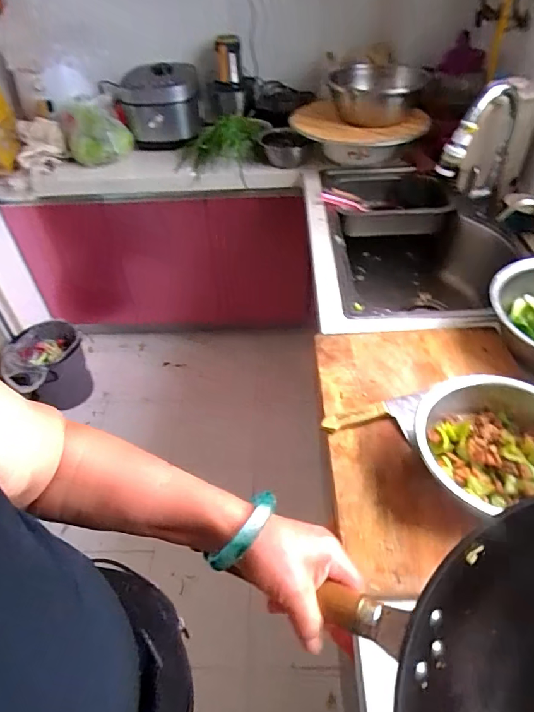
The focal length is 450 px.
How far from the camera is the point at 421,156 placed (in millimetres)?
1369

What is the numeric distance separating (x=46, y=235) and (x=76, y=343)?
1.603ft

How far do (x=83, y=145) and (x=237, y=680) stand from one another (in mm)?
1641

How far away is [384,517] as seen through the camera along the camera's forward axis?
613 millimetres

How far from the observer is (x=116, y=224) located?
1815 millimetres

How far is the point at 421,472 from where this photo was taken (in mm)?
667

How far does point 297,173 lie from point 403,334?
2.677ft

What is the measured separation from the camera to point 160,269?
6.388 feet

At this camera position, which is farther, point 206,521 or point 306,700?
point 306,700

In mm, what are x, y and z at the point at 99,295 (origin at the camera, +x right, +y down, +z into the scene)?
(-744, -268, 2007)

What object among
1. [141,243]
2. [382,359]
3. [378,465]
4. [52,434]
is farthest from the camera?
[141,243]

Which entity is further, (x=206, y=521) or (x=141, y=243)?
(x=141, y=243)

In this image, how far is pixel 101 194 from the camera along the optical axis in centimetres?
147.7

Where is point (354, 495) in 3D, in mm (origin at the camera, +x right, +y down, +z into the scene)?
(121, 194, 627)

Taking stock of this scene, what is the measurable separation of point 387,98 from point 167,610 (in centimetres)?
133.2

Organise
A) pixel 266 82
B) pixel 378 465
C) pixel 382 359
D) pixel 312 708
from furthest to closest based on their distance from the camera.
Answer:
pixel 266 82
pixel 312 708
pixel 382 359
pixel 378 465

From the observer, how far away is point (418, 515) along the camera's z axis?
61.8 cm

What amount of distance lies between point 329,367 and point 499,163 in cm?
73.1

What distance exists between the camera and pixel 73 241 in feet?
6.120

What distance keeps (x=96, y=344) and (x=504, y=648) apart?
192.1 cm

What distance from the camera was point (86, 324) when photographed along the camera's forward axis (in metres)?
2.040

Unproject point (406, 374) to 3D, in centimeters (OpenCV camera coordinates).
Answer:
(24.4, 3.2, 78.8)

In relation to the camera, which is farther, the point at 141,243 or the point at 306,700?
the point at 141,243
